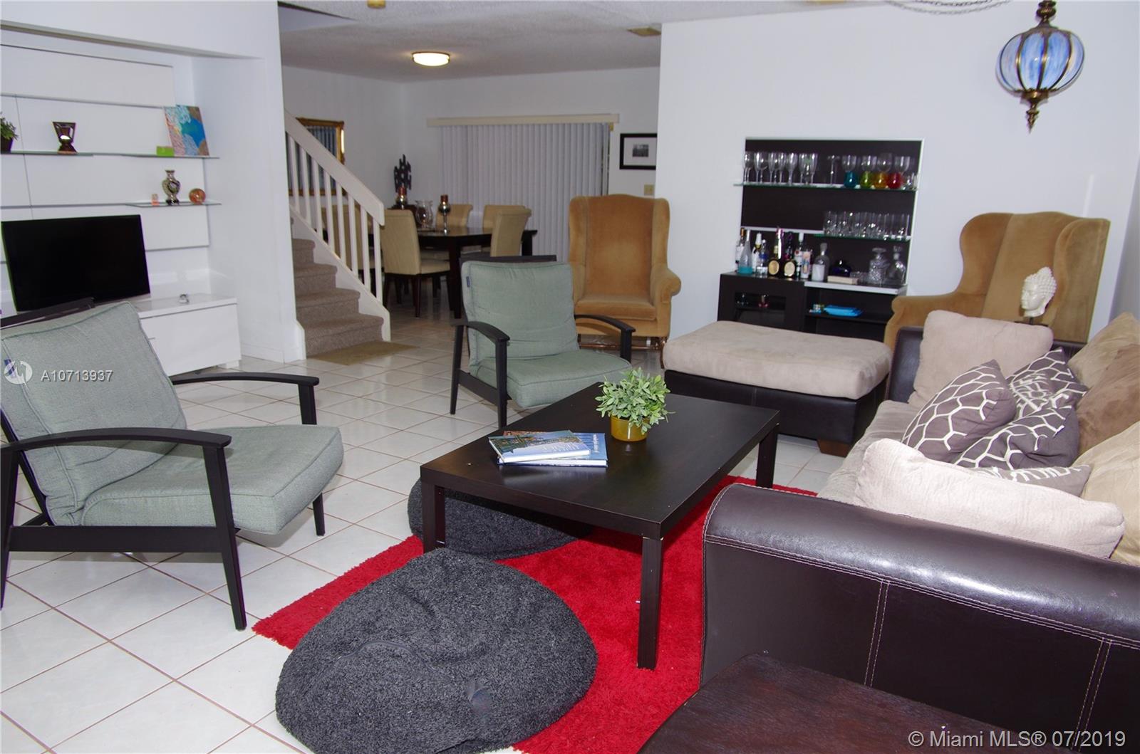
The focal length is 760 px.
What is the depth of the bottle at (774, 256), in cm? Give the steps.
Edge pixels: (777, 228), (773, 276)
True size ≈ 34.5 cm
Size in the image = sqrt((777 - 773)^2 + (276 - 228)^2) = 48 px
Depth = focal length * true size / size in the image = 760 * 34.5 / 48 = 546.2 cm
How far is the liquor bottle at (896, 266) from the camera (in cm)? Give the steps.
Edge pixels: (899, 246), (893, 287)
True size ≈ 26.5 cm
Size in the image = sqrt((899 - 893)^2 + (287 - 246)^2) = 41 px
Depth = focal length * true size / size in the image = 760 * 26.5 / 41 = 491.2 cm
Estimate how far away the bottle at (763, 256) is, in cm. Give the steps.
Edge pixels: (758, 233), (767, 275)
True size ≈ 31.0 cm
Size in the image = sqrt((767 - 758)^2 + (275 - 233)^2) = 43 px
Depth = focal length * true size / size in the image = 760 * 31.0 / 43 = 547.9 cm
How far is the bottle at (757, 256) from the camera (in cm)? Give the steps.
Edge pixels: (757, 232), (759, 275)
True size ≈ 30.8 cm
Size in the image = sqrt((759 - 757)^2 + (275 - 232)^2) = 43 px
Depth = focal length * true size / size in the image = 760 * 30.8 / 43 = 544.4 cm
